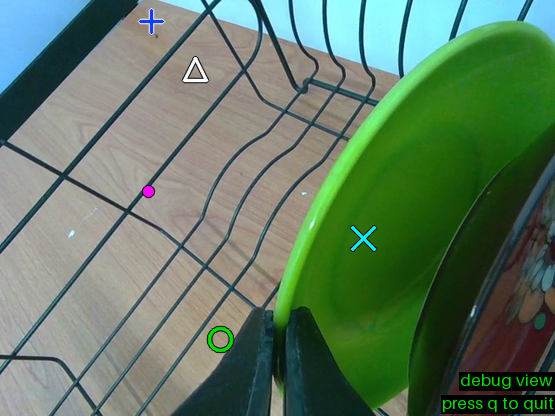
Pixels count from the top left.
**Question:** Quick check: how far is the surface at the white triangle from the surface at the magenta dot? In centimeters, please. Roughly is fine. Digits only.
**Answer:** 15

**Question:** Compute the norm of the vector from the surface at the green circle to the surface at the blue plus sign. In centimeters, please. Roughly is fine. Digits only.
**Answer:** 42

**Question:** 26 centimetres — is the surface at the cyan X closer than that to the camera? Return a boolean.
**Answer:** True

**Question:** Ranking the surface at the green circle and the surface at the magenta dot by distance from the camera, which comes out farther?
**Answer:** surface at the magenta dot

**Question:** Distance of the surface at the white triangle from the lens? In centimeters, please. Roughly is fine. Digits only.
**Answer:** 37

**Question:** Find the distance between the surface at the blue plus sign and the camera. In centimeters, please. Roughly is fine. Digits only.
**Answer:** 45

